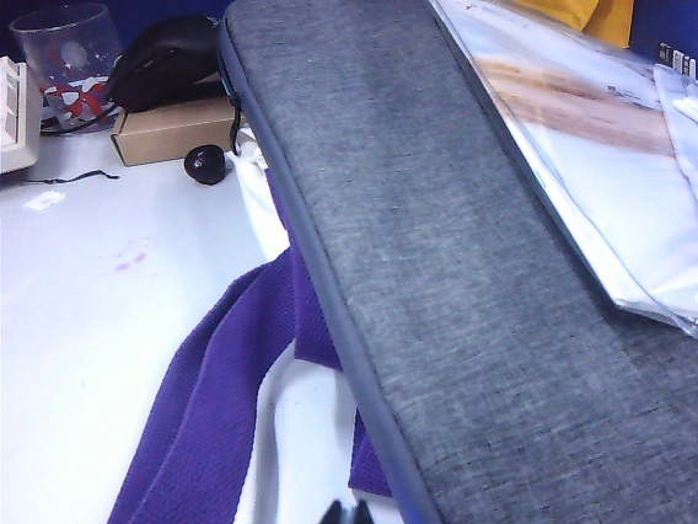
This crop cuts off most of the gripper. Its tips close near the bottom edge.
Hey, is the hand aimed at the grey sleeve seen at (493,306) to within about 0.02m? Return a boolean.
false
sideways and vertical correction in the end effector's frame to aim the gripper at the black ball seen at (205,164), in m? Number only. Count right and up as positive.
(-0.14, -0.05)
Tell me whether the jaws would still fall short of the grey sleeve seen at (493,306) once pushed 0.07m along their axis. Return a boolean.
true
